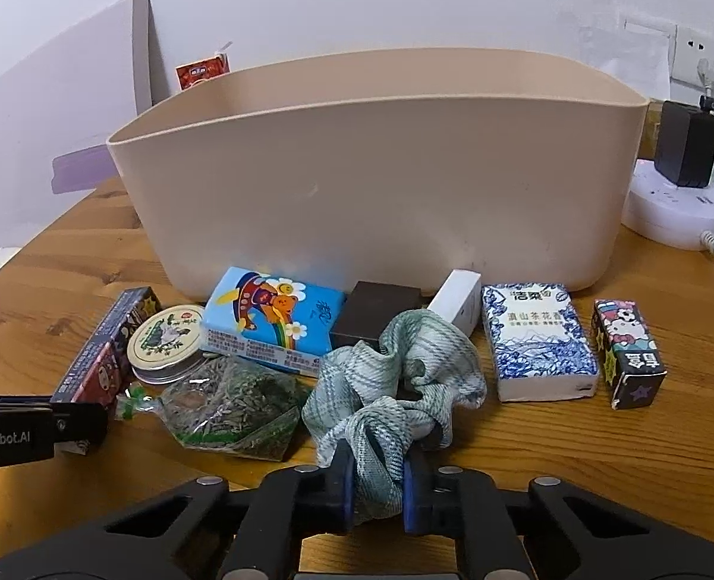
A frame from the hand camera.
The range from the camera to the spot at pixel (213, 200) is 214 mm.
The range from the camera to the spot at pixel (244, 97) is 363 mm.
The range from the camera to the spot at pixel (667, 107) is 283 mm.
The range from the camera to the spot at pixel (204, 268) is 246 mm.
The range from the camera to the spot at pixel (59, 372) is 246 mm.
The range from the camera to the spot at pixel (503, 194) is 193 mm.
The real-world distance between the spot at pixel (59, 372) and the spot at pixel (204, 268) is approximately 129 mm.
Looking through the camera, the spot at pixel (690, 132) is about 264 mm away.
